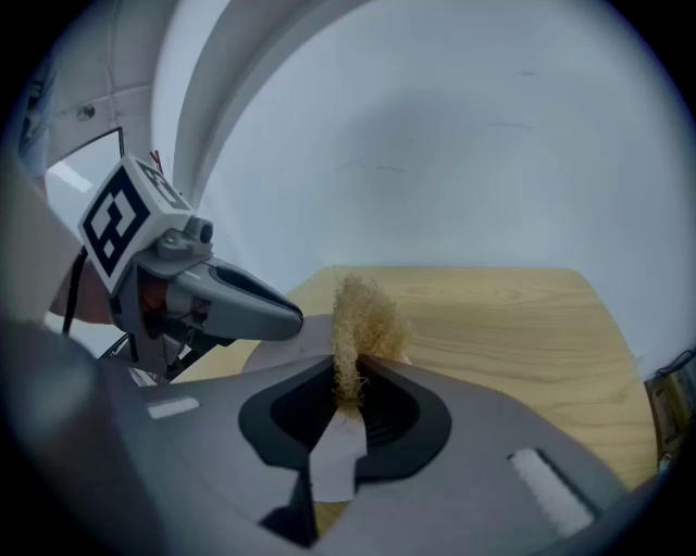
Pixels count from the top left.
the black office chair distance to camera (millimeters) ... can't see any black office chair
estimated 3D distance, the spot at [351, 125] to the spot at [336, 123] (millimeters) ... 37
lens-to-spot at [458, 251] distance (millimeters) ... 266
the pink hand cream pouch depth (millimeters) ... not in the image
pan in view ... no
